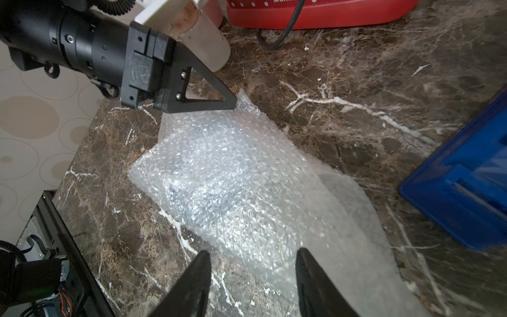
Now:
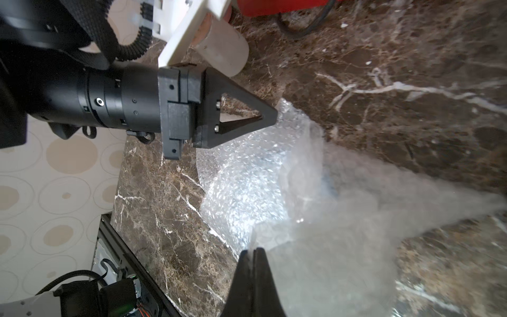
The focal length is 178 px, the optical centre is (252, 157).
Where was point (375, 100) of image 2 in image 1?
[320, 108]
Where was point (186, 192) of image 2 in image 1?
hidden
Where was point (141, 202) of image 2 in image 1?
[94, 179]
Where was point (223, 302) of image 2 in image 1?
[157, 285]
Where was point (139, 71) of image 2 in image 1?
[115, 25]
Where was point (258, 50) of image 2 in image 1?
[238, 55]
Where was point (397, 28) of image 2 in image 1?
[342, 57]
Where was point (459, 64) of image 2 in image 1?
[378, 90]
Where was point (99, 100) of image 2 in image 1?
[70, 37]
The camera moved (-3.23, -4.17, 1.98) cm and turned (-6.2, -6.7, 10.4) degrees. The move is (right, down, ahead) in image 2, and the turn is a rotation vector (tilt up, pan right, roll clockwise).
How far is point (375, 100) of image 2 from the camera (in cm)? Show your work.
Same point in image 1: (320, 108)
Lens distortion: small
Corrected for the turn = (320, 108) rotated by (6.2, 6.7, -10.4) degrees = (335, 69)
Disparity in x = 335 - 375 = -40 px
Pixels from centre = 335 - 252 = 83 px
Depth = (focal length * move right - pixels from centre * move ahead) / disparity = (178 * (-3.23) - 83 * 1.98) / (-40) = (-574.94 - 164.34) / (-40) = -739.28 / (-40) = 18.5 cm
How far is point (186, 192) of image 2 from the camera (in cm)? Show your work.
Same point in image 1: hidden, so can't triangulate
Depth by eye: about 34.7 cm
